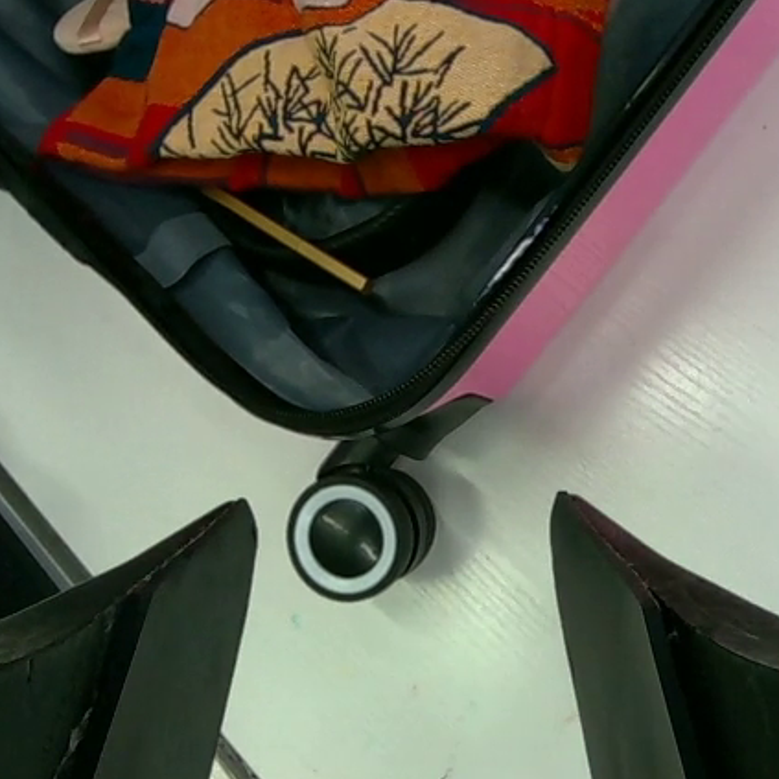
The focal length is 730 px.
Q1. How far across, left or right, is the wheel near [360, 523] from the jaws?
A1. With respect to the gripper tips, the lateral displacement of the wheel near [360, 523] is 0.023 m left.

Q2. How far should you strafe to line up with the cloth near [343, 81]?
A2. Taken left-right from the claw, the cloth near [343, 81] is located 0.023 m left.

Q3. In the direction the gripper is pointing, how far off is the cloth near [343, 81]?
A3. The along-axis distance from the fingertips to the cloth near [343, 81] works out to 0.173 m.

Q4. What is the projected distance from the fingertips to the wheel near [360, 523] along the approach direction?
A4. Counting only the direction the gripper points, the wheel near [360, 523] is ahead of the jaw tips by 0.084 m.

